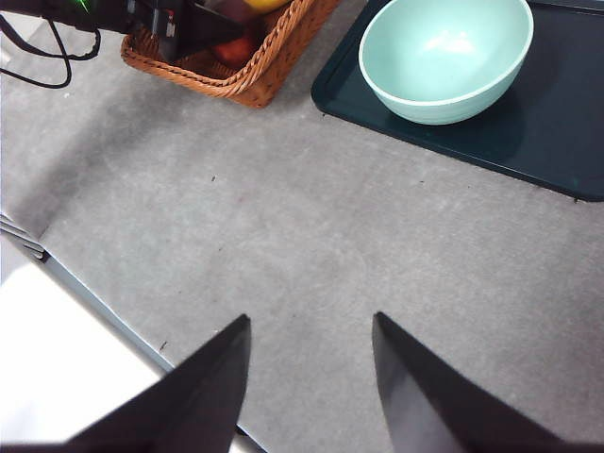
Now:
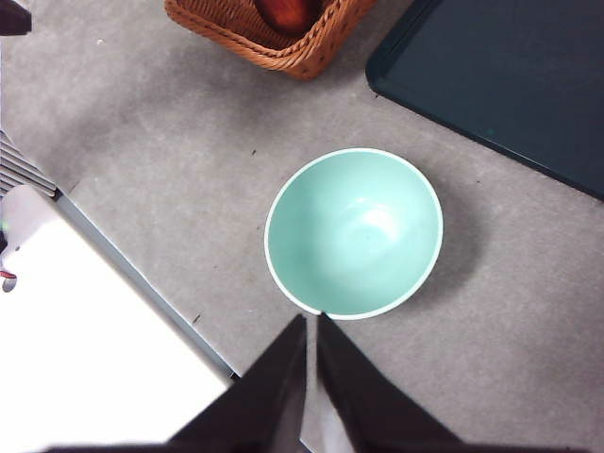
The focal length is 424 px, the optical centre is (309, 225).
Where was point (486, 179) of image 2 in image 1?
[429, 178]
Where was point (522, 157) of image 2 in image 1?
[459, 153]
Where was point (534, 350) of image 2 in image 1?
[489, 335]
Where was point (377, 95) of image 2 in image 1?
[324, 114]
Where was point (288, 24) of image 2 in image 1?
[234, 57]
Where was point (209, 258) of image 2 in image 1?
[174, 284]
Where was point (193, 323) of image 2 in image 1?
[160, 350]
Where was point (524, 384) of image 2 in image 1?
[483, 370]
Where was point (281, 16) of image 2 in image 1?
[227, 51]
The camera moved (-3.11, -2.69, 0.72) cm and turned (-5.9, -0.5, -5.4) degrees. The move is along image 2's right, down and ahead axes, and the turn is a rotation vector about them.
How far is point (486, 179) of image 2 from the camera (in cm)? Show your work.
In image 1: (429, 178)
Lens distortion: small
With the camera's turn undone = (429, 178) rotated by (5.9, 0.5, 5.4) degrees = (441, 145)
Disparity in x = 441 - 486 = -45 px
Pixels from centre = 441 - 309 = 132 px
Depth = (focal length * move right - pixels from centre * move ahead) / disparity = (424 * (-3.11) - 132 * 0.72) / (-45) = (-1318.64 - 95.04) / (-45) = -1413.68 / (-45) = 31.4 cm
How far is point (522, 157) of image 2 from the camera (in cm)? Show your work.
In image 1: (459, 153)
Lens distortion: small
With the camera's turn undone = (459, 153) rotated by (5.9, 0.5, 5.4) degrees = (475, 122)
Disparity in x = 475 - 522 = -47 px
Pixels from centre = 475 - 309 = 166 px
Depth = (focal length * move right - pixels from centre * move ahead) / disparity = (424 * (-3.11) - 166 * 0.72) / (-47) = (-1318.64 - 119.52) / (-47) = -1438.16 / (-47) = 30.6 cm
